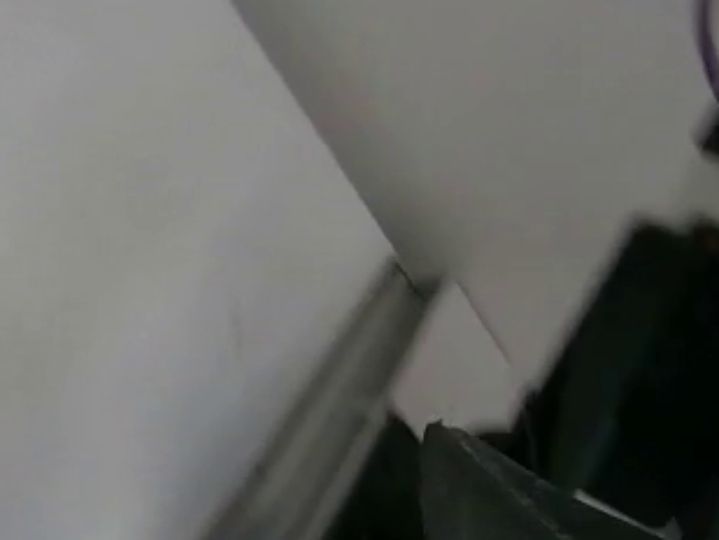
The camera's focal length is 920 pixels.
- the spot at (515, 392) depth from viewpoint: 35.7 in
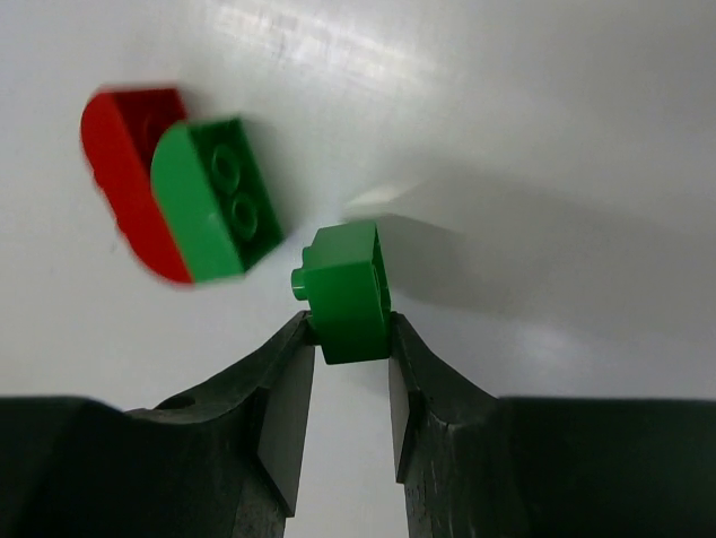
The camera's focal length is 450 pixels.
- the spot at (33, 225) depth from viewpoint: 7.5 in
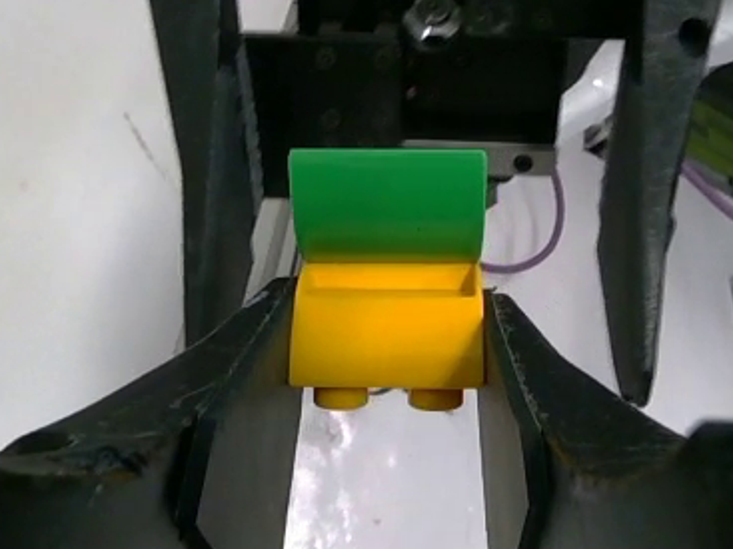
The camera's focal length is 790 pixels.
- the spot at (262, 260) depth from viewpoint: 22.2 in
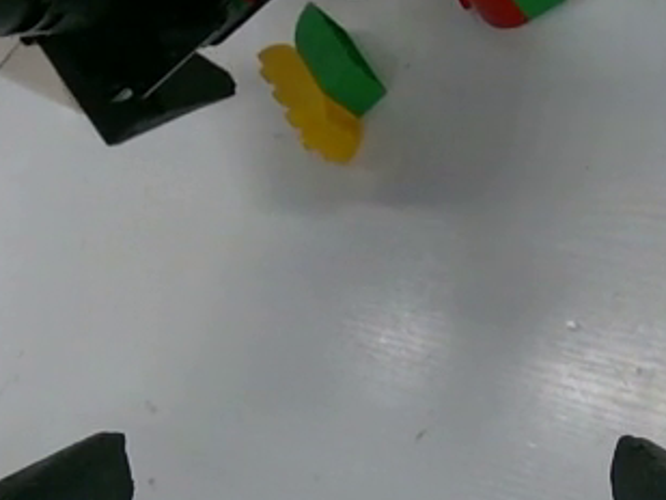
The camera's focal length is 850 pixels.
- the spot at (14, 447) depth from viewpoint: 20.2 in
